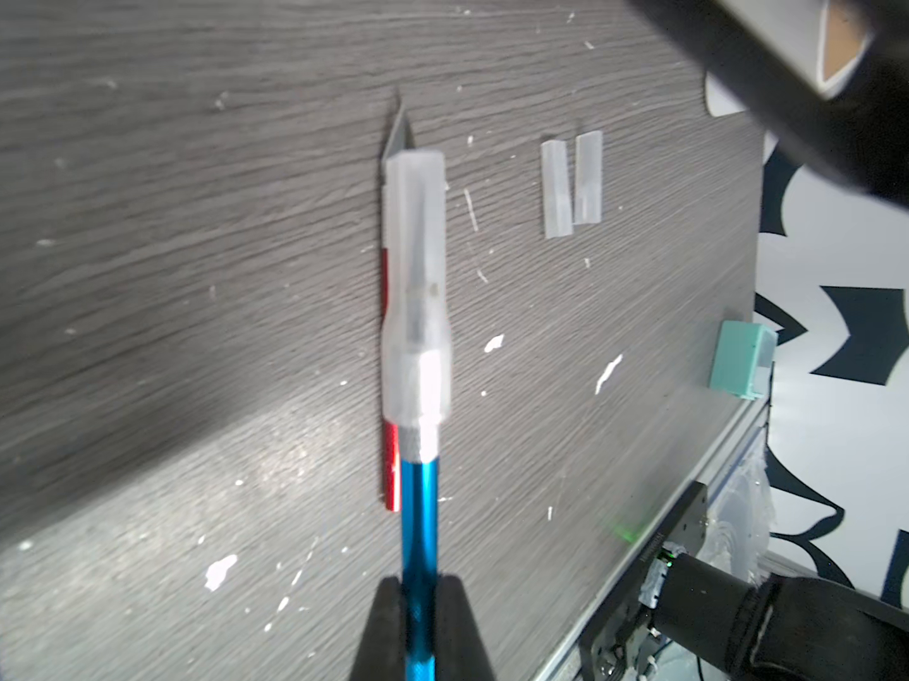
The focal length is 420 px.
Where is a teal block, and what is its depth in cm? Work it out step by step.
Location: (748, 340)
Edges: (737, 396), (751, 323)
Apparent span = sqrt((751 - 737)**2 + (396 - 323)**2) = 74 px
Actual span ~ 6.2 cm
Depth = focal length * actual span / apparent span = 420 * 6.2 / 74 = 35.2 cm
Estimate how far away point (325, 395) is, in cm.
14.7
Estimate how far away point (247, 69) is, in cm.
11.5
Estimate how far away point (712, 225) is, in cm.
33.9
